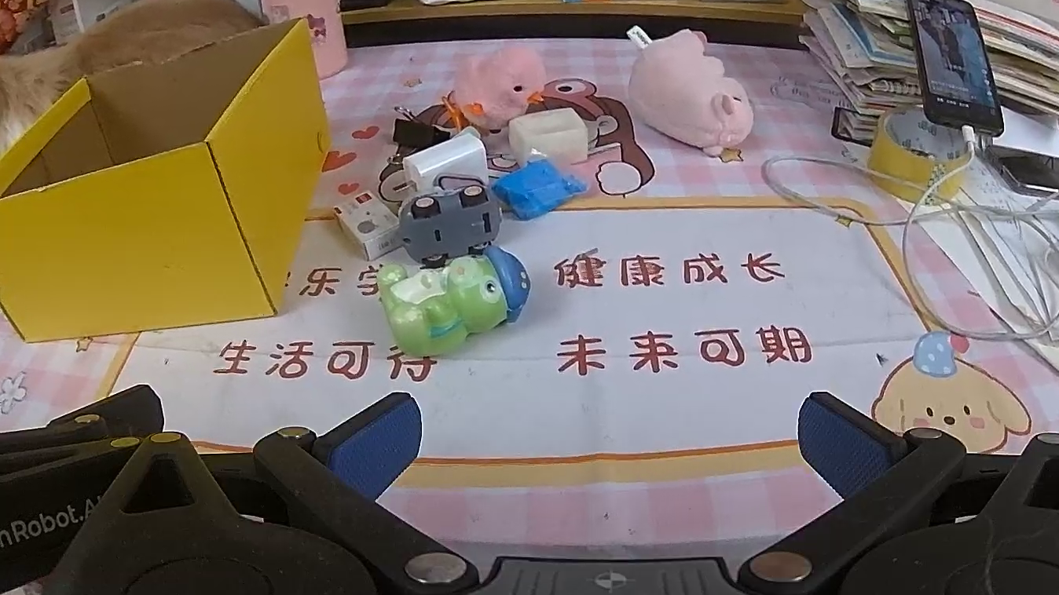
Operator: A crop window is centered on the fluffy orange cat. To re-center it on the grey toy car, which way should it slide, left or right?
Robot: right
Operator: If the yellow cardboard box at [155, 202] swapped spots with whatever lies at the centre of the frame, would the yellow cardboard box at [155, 202] head left or right?
Robot: right
Operator: If someone meant to list the pink chick plush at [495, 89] and the fluffy orange cat from right to left but mistakenly went left to right, which would they name first, the fluffy orange cat or the pink chick plush?
Robot: the fluffy orange cat
Operator: If the yellow cardboard box at [155, 202] swapped spots with whatever lies at the centre of the frame, would the centre item head right or left?
Robot: left
